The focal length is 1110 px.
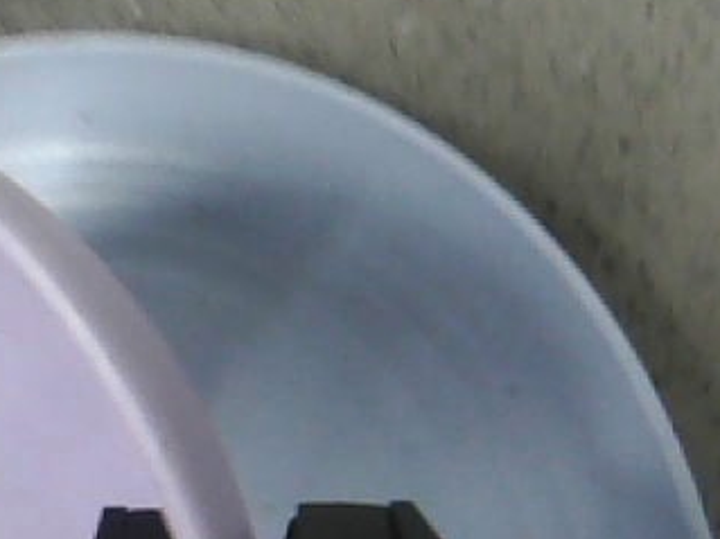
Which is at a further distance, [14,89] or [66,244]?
[14,89]

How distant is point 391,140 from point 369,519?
105mm

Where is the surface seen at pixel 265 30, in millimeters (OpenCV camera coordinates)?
(-21, -53, 249)

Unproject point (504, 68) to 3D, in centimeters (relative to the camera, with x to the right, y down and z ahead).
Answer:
(3.0, -4.2, 23.8)

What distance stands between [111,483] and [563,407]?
0.082 m

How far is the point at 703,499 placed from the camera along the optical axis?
197 millimetres

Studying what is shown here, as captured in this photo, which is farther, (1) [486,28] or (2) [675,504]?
(1) [486,28]

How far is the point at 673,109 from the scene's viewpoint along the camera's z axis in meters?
0.230

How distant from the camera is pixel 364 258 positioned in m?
0.198

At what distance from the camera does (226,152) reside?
8.08 inches

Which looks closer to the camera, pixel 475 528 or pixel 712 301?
pixel 475 528

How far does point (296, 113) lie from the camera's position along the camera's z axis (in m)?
0.204

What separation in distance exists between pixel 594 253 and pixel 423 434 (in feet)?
0.170

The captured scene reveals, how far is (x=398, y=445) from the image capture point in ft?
0.637

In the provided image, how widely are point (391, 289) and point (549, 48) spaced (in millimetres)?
72

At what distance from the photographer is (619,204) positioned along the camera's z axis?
0.729 ft

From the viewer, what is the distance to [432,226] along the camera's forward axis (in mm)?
199
